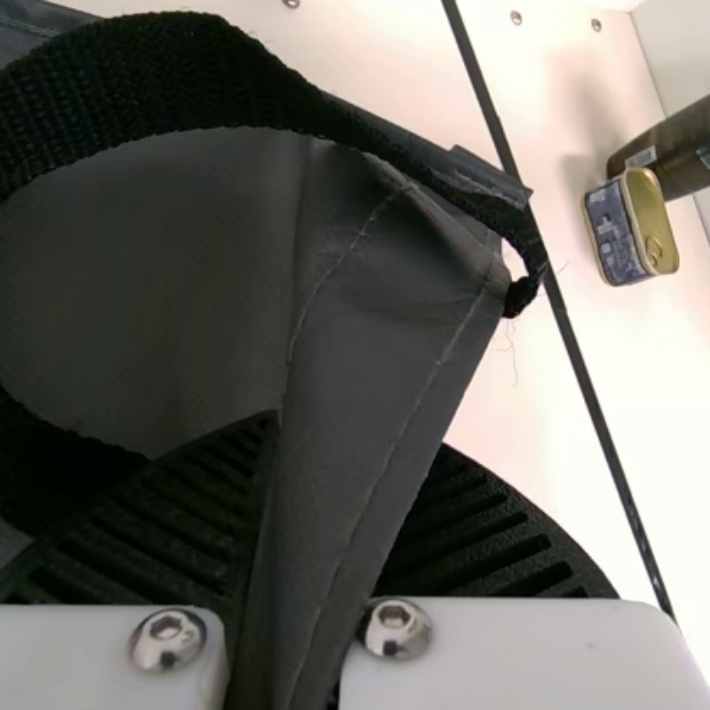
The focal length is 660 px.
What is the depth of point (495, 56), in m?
0.592
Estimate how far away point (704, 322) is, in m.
0.718
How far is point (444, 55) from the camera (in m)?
0.552
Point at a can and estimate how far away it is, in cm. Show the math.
Position in the image: (626, 212)
Edges: (616, 176), (643, 279)
Apparent size = √((643 - 616)² + (279 - 176)²) = 106 px
Physical size ≈ 9.8 cm
Distance from the camera = focal length × physical size / apparent size = 660 × 9.8 / 106 = 61.0 cm
